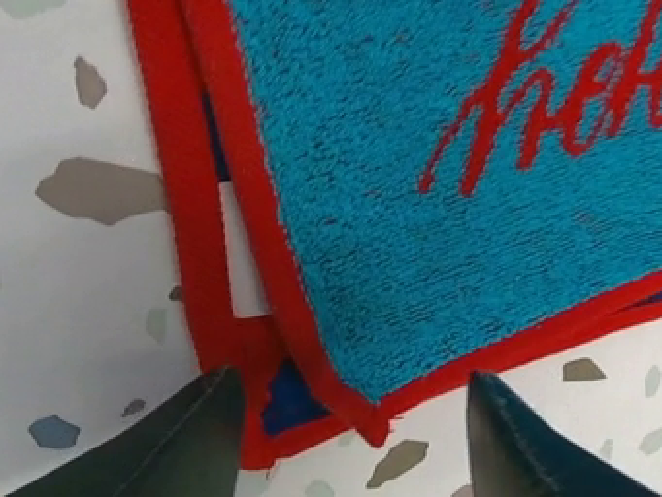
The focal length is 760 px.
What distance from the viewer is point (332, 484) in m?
0.193

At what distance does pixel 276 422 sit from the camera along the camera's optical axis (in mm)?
174

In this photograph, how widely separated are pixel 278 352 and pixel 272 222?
32mm

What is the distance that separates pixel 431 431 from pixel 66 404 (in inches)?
3.66

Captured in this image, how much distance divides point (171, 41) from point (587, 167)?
101 mm

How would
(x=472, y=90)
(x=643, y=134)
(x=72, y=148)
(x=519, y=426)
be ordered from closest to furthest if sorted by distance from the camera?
(x=519, y=426) < (x=72, y=148) < (x=472, y=90) < (x=643, y=134)

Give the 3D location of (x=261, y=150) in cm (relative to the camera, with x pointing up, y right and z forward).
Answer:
(1.9, -1.3, 14.8)

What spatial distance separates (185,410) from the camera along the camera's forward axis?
0.118 meters

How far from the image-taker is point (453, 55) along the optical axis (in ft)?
0.514

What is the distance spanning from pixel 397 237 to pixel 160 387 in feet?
0.197

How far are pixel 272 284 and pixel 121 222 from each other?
0.106ft

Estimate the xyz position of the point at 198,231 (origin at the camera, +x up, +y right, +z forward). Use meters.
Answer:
(0.003, -0.026, 0.152)

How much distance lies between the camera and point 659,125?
0.605ft

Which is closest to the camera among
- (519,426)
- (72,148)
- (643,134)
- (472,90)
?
(519,426)

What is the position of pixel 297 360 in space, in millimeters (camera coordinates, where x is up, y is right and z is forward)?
(-24, -7, 166)

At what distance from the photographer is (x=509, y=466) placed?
94 millimetres

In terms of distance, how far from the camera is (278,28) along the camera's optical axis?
142 mm

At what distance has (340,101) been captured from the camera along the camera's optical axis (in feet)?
0.496

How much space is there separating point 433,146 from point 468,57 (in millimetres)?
20

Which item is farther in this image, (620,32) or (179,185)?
(620,32)

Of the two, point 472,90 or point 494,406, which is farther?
point 472,90

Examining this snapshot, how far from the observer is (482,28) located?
0.515 ft
